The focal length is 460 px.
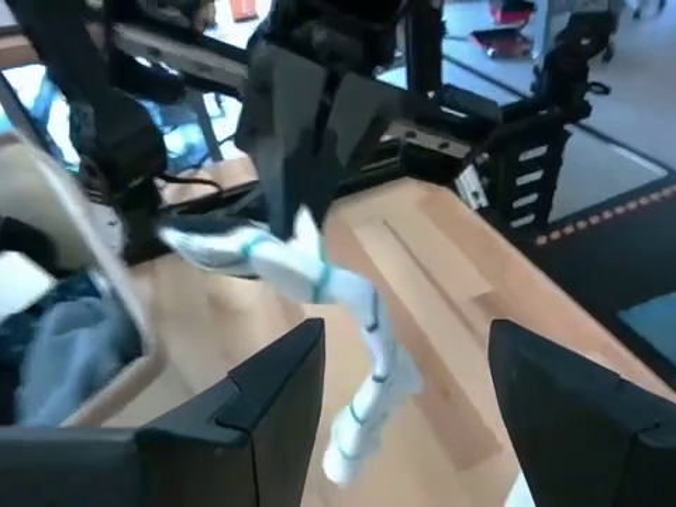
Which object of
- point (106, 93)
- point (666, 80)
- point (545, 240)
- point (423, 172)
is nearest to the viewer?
point (423, 172)

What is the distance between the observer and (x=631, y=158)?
191.1 centimetres

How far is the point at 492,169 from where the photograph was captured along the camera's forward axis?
25.84 inches

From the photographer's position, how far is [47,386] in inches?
9.12

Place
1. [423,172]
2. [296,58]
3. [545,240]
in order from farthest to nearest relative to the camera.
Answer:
1. [545,240]
2. [423,172]
3. [296,58]

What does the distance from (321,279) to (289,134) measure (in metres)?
0.078

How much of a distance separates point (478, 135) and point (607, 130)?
229.0 centimetres

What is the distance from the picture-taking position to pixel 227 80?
21.2 cm

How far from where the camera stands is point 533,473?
8.1 centimetres

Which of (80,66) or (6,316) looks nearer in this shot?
(6,316)

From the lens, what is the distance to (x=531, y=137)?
24.86 inches

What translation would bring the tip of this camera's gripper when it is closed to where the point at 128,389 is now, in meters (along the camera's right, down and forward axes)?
(-0.089, 0.027, 0.052)

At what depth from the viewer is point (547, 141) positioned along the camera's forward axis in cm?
64.4

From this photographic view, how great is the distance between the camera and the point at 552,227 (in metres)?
1.648

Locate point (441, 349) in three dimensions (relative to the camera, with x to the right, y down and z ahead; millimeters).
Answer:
(91, 85, 394)

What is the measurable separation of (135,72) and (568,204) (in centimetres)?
182.6

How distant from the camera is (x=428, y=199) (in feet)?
1.852

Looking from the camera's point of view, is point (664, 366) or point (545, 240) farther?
point (545, 240)

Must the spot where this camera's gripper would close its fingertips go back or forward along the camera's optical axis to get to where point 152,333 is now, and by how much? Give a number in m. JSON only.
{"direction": "forward", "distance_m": 0.071}

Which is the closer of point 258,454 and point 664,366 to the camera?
point 258,454

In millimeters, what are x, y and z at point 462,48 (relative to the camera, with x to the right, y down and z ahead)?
(834, -1367, 2996)

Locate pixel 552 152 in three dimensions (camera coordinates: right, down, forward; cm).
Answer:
(32.0, -15.0, 66.0)

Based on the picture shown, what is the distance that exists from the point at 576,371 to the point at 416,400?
30.3 cm

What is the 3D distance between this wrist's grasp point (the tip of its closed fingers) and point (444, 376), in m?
0.286

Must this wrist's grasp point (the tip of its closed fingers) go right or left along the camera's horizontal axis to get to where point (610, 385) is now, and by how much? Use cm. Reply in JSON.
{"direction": "right", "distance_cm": 2.6}

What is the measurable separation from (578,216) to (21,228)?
5.791 feet

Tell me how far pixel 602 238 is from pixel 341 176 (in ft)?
5.477
